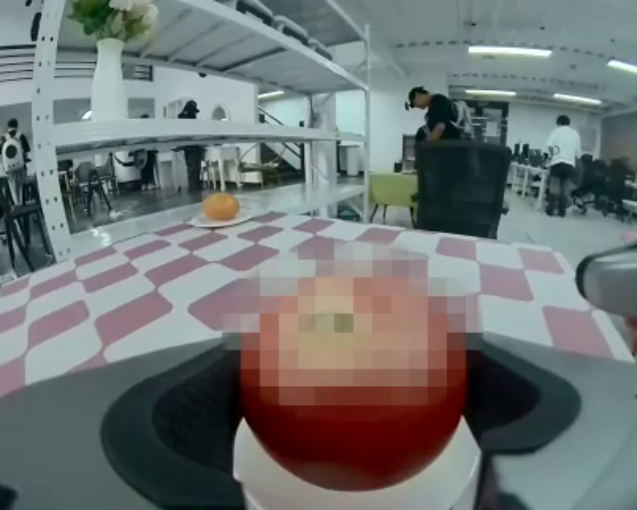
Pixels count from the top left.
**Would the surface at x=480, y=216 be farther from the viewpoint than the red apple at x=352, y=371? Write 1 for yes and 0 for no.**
1

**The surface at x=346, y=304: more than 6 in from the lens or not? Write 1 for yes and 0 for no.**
0

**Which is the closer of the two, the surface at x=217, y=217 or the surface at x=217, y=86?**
The surface at x=217, y=217 sits closer.

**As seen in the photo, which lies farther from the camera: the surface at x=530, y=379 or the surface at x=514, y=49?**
Farther: the surface at x=514, y=49

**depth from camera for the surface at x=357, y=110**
177.5 in.

